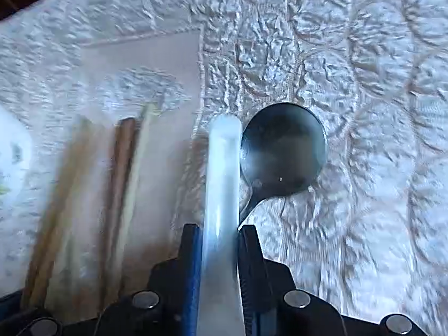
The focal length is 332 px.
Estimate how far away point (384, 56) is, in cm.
13.0
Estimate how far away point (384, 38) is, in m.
0.13
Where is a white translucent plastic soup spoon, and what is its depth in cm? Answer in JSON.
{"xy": [221, 196], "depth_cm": 14.2}
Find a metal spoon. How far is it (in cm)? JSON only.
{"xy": [284, 147], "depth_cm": 13.9}
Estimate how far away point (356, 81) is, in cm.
13.7
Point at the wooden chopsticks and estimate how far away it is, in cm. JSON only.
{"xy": [123, 180], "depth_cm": 17.7}
